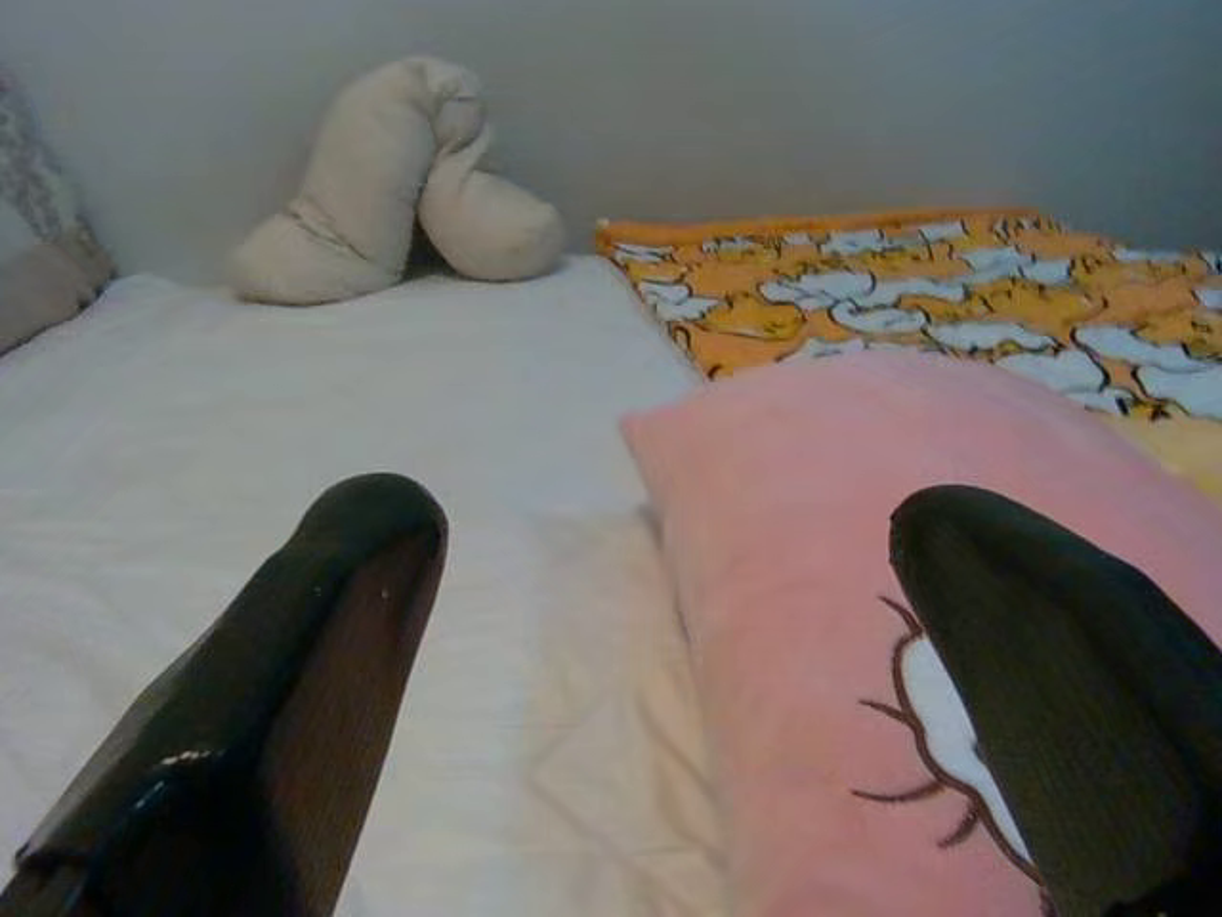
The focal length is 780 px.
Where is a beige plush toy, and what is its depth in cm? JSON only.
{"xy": [405, 138], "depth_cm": 104.8}
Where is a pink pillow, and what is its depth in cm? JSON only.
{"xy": [860, 793], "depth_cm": 21.1}
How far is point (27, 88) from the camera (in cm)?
108.4
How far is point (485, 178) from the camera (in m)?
1.102
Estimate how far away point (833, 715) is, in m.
0.231
